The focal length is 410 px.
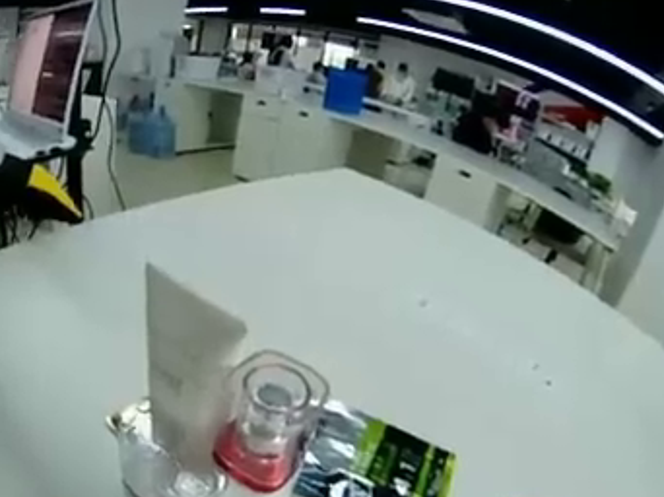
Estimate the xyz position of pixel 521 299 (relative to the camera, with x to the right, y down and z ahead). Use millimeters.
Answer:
(367, 81, 724)

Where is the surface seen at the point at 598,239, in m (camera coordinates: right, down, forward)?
(1.458, -0.130, 1.886)

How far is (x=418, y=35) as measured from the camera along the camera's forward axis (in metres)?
4.97

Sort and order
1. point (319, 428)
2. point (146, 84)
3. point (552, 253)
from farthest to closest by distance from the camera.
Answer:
point (146, 84) → point (552, 253) → point (319, 428)

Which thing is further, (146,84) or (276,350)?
(146,84)

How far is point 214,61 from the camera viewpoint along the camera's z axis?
3.46 m

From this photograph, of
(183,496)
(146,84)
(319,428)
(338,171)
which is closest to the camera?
(183,496)

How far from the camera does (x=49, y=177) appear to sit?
217mm

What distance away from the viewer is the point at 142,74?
142.42 inches

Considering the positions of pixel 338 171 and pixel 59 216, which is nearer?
pixel 59 216

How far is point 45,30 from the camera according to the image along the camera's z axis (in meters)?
0.55

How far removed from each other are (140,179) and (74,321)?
2731 millimetres

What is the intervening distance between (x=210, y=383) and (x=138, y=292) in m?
0.34

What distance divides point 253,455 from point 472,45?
5745mm

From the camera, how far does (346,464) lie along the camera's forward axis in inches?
12.04

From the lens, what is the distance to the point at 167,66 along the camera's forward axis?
3.45 metres

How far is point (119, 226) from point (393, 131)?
2.31 metres

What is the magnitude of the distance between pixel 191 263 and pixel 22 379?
0.947 ft

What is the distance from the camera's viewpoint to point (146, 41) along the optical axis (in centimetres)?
361.7

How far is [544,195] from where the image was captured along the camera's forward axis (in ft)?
7.76

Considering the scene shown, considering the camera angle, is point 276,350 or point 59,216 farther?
point 276,350

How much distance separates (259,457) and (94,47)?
4553 millimetres

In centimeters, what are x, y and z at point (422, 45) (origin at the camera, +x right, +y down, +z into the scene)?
(131.4, -280.1, 502.1)
